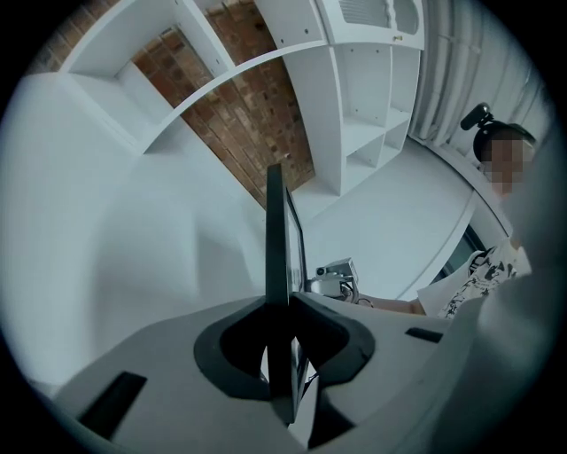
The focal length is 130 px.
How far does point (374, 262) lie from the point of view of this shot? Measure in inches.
The depth is 33.4 inches.
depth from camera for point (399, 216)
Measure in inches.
It's 34.9 inches away.
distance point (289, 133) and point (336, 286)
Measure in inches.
Roughly 29.4 inches in a straight line.
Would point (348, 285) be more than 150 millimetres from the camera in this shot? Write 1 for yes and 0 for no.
1
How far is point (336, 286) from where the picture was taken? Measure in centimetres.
22.2 centimetres, roughly.
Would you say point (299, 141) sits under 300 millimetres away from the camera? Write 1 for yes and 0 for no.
0
